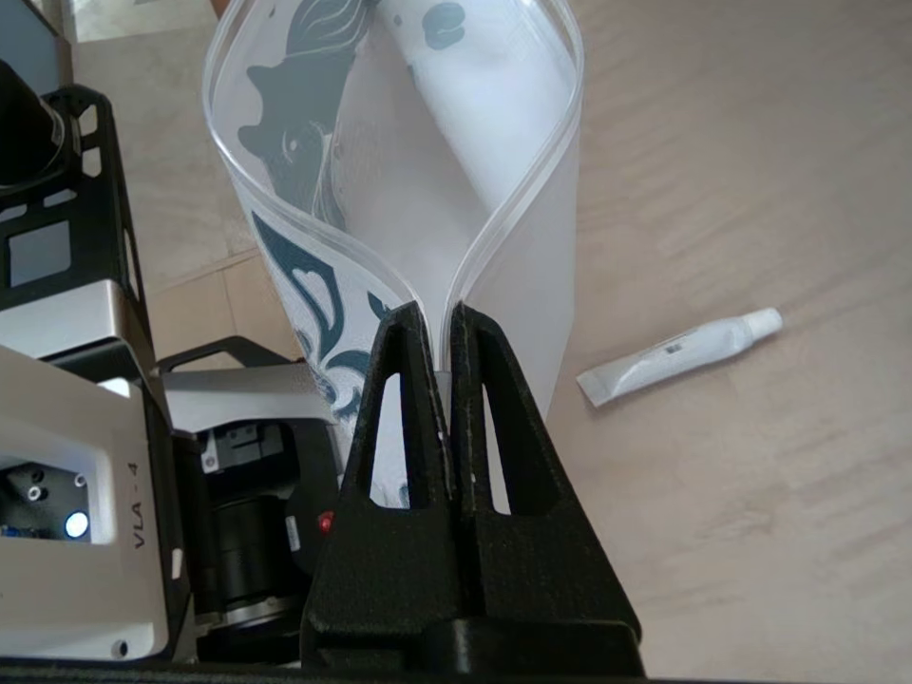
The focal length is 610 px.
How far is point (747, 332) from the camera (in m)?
0.222
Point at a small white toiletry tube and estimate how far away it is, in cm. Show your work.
Pixel: (676, 357)
Endpoints: (582, 391), (781, 317)
Span in pixels = √((781 - 582)² + (391 - 317)²) = 212 px
Actual span ≈ 7.6 cm
Depth = focal length · actual span / span in pixels = 610 · 7.6 / 212 = 21.9 cm
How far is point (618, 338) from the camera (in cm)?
23.5
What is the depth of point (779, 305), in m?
0.226
